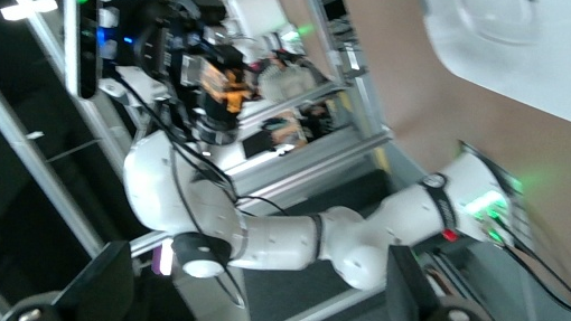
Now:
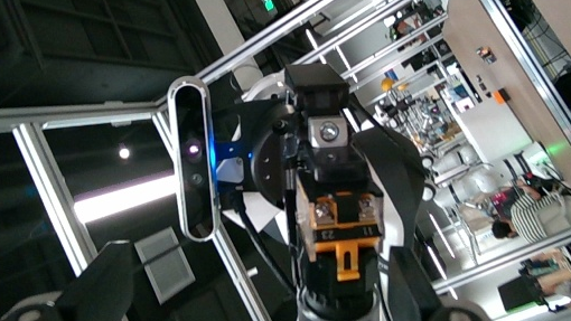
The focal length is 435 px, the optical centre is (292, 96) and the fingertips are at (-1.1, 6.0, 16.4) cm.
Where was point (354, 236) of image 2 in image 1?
[239, 91]
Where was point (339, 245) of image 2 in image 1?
[231, 95]
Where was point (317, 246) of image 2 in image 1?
[222, 95]
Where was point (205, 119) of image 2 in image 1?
[97, 10]
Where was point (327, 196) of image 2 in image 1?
[228, 70]
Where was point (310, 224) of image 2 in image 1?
[220, 84]
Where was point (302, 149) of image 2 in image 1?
[202, 44]
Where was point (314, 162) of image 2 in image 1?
[216, 53]
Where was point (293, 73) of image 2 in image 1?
out of view
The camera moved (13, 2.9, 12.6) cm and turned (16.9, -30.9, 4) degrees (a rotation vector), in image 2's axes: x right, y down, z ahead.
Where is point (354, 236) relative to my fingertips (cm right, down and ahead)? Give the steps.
In image 1: (239, 91)
Lens distortion: small
With the camera's turn undone = (239, 91) rotated by (-16.9, 30.9, -4) degrees = (495, 227)
Shift in x = 495 − 354 = 141 px
Pixels from centre = 495 − 292 = 203 px
Depth = (focal length × move right − pixels from centre × move ahead) / shift = (435 × 13 − 203 × 12.6) / 141 = (5655 − 2557.8) / 141 = 3097.2 / 141 = 22.0 cm
Right of the camera = (x − centre x) × depth / focal length = (354 − 292) × 22.0 / 435 = 3.1 cm
Down from the camera = (y − centre y) × depth / focal length = (236 − 96) × 22.0 / 435 = 7.1 cm
Offset = (right, down, depth) − fingertips = (3.1, 7.1, 22.0) − (-1.1, 6.0, 16.4) = (4.2, 1.1, 5.6) cm
Would closing now pinch that exact spot? no
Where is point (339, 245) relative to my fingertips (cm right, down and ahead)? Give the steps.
In image 1: (231, 95)
Lens distortion: small
With the camera's turn undone = (231, 95) rotated by (-16.9, 30.9, -4) degrees = (486, 231)
Shift in x = 486 − 339 = 147 px
Pixels from centre = 486 − 292 = 194 px
Depth = (focal length × move right − pixels from centre × move ahead) / shift = (435 × 13 − 194 × 12.6) / 147 = (5655 − 2444.4) / 147 = 3210.6 / 147 = 21.8 cm
Right of the camera = (x − centre x) × depth / focal length = (339 − 292) × 21.8 / 435 = 2.4 cm
Down from the camera = (y − centre y) × depth / focal length = (245 − 96) × 21.8 / 435 = 7.5 cm
Offset = (right, down, depth) − fingertips = (2.4, 7.5, 21.8) − (-1.1, 6.0, 16.4) = (3.5, 1.5, 5.4) cm
Would closing now pinch that exact spot? no
